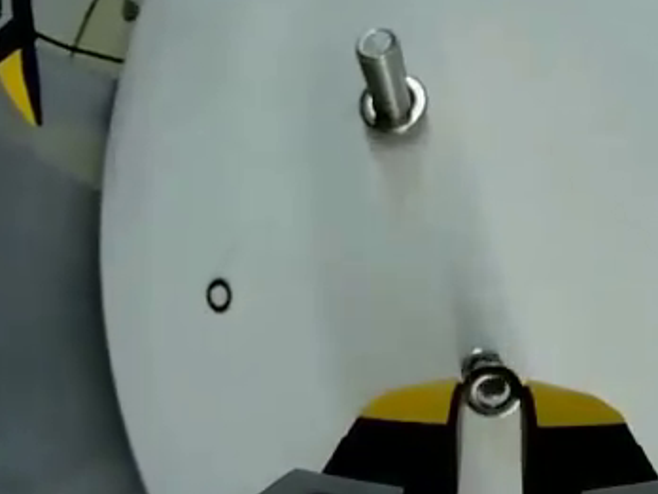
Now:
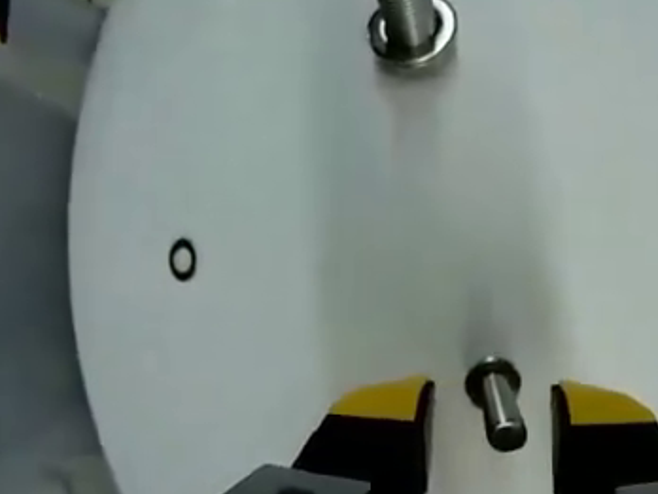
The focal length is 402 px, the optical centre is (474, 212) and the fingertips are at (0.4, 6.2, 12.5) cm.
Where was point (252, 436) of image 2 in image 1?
[286, 446]
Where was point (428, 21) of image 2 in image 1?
[405, 99]
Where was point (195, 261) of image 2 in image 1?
[230, 296]
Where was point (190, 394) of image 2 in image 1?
[229, 412]
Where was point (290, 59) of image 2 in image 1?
[295, 129]
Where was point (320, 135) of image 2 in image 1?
[326, 191]
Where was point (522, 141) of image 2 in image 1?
[486, 186]
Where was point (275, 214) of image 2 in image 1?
[295, 255]
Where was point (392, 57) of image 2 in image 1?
[379, 127]
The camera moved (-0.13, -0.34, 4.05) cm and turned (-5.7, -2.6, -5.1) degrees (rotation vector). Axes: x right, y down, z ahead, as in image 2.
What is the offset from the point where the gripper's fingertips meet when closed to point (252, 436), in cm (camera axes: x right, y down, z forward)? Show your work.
Same point in image 1: (286, 446)
Lens distortion: noticeable, but triangulation still works here
With the camera's turn undone = (286, 446) rotated by (5.7, 2.6, 5.1) degrees = (299, 376)
Shift in y = 376 - 436 = -60 px
Pixels from centre = 376 - 212 = 164 px
Depth = (focal length · move down - pixels from centre · move ahead) / shift = (402 · (-0.34) - 164 · 4.05) / (-60) = (-136.68 - 664.2) / (-60) = -800.88 / (-60) = 13.3 cm
Right of the camera ≈ -9.5 cm
Down from the camera ≈ 9.6 cm
From the fingertips = (right, down, depth) - fingertips = (-9.5, 9.6, 13.3) - (0.4, 6.2, 12.5) = (-9.9, 3.4, 0.8) cm
Between the fingers? no
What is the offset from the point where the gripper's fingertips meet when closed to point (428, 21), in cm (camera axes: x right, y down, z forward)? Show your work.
Same point in image 1: (405, 99)
Lens distortion: too large to triangulate
Depth by eye ≈ 13.3 cm
Right of the camera ≈ -1.7 cm
Down from the camera ≈ -6.9 cm
From the fingertips = (right, down, depth) - fingertips = (-1.7, -6.9, 13.3) - (0.4, 6.2, 12.5) = (-2.1, -13.1, 0.8) cm
Between the fingers? no
